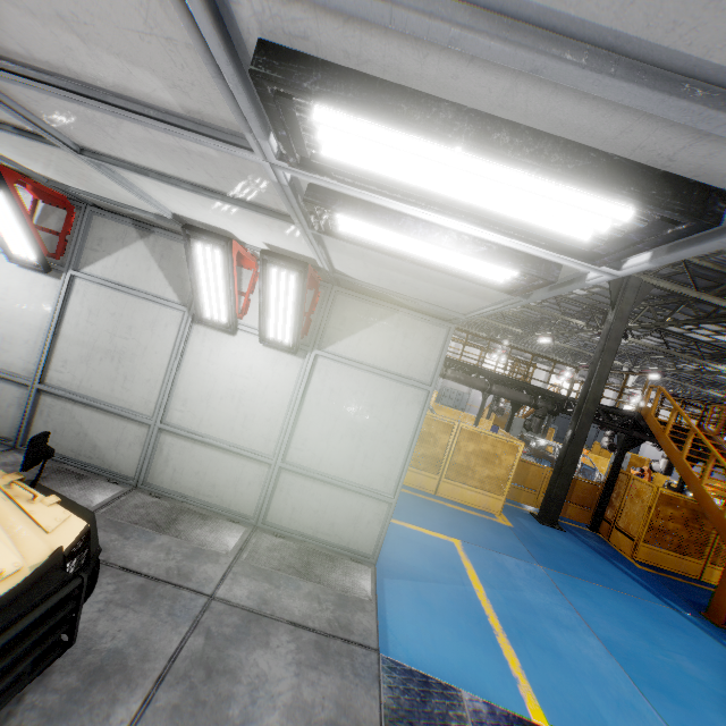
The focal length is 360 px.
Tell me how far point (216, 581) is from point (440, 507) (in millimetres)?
6721

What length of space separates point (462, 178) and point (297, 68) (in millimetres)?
700

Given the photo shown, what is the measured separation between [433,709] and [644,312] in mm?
19541

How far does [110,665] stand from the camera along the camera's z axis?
10.1ft

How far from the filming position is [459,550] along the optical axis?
7629 millimetres

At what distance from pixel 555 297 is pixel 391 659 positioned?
1872 cm

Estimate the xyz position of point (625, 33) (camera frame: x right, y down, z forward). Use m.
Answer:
(0.58, -0.73, 0.81)

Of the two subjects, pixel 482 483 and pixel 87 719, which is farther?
pixel 482 483

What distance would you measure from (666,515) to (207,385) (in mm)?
12965

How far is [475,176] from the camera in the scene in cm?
145

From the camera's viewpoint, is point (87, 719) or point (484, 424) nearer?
point (87, 719)

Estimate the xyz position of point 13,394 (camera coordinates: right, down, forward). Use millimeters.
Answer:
(-5573, 497, 5781)

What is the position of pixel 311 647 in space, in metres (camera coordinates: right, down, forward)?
(-0.55, 3.04, 3.88)

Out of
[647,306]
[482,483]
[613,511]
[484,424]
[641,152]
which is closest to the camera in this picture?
[641,152]

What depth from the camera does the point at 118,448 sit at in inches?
228

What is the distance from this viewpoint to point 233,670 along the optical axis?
336cm

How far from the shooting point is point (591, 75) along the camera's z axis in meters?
0.87

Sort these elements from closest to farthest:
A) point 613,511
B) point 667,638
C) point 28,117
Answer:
1. point 28,117
2. point 667,638
3. point 613,511

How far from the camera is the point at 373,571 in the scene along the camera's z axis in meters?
5.58

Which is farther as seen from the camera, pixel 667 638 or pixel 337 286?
pixel 667 638

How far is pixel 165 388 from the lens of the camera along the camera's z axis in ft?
18.7

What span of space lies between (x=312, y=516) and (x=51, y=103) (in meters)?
5.52

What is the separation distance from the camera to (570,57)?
2.83 feet
